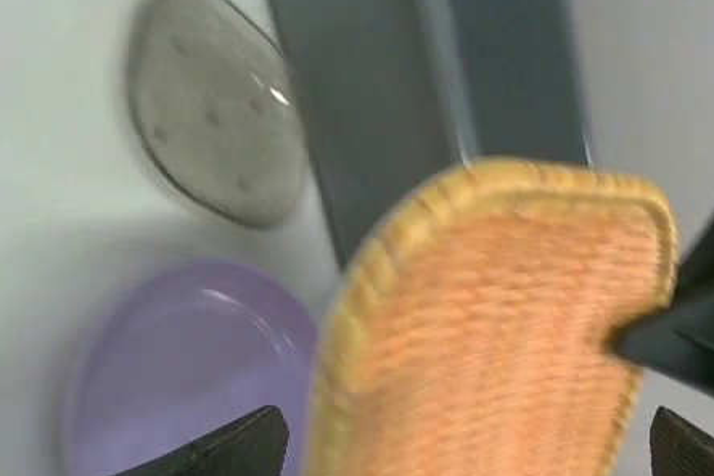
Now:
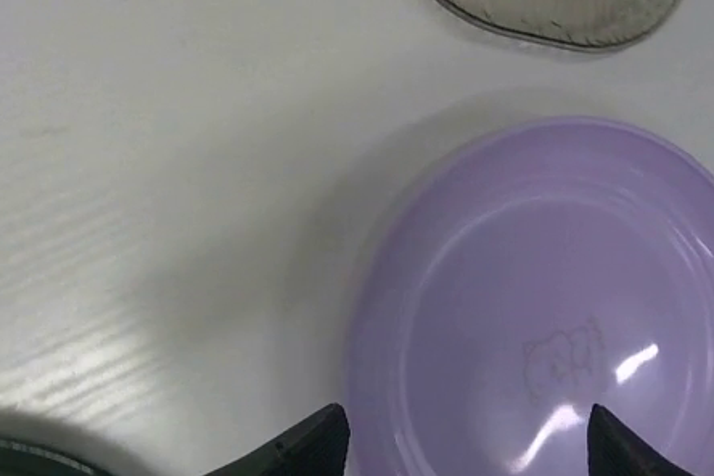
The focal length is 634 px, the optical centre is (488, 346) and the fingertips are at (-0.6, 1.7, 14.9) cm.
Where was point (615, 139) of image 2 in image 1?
[254, 279]
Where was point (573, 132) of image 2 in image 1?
[231, 270]
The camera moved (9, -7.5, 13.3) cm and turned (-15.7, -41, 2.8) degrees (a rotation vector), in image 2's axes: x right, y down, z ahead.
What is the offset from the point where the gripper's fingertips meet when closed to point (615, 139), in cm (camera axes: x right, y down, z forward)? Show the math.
In image 1: (254, 279)
Lens distortion: small
Corrected for the turn = (254, 279) rotated by (15.7, 41, -2.8) degrees = (723, 86)
Disparity in x = 723 - 615 = 108 px
Pixels from centre = 723 - 488 = 235 px
Depth = (focal length * move right - pixels from centre * move ahead) / disparity = (634 * 9 - 235 * 13.3) / 108 = (5706 - 3125.5) / 108 = 2580.5 / 108 = 23.9 cm
Right of the camera = (x - centre x) * depth / focal length = (615 - 488) * 23.9 / 634 = 4.8 cm
Down from the camera = (y - centre y) * depth / focal length = (139 - 346) * 23.9 / 634 = -7.8 cm
Offset = (right, down, depth) - fingertips = (4.8, -7.8, 23.9) - (-0.6, 1.7, 14.9) = (5.4, -9.5, 9.0) cm
Between the fingers? no
